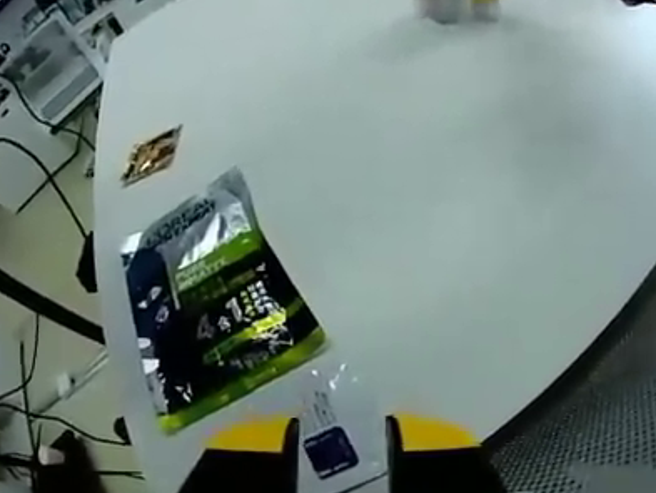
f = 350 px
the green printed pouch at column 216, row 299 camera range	208 millimeters
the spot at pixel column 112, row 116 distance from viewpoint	419 millimeters
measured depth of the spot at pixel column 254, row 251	220 millimeters
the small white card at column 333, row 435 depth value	155 millimeters
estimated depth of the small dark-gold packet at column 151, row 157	318 millimeters
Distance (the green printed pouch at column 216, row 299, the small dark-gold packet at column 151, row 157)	198 millimeters
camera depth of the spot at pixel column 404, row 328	173 millimeters
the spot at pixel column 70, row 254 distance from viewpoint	1446 millimeters
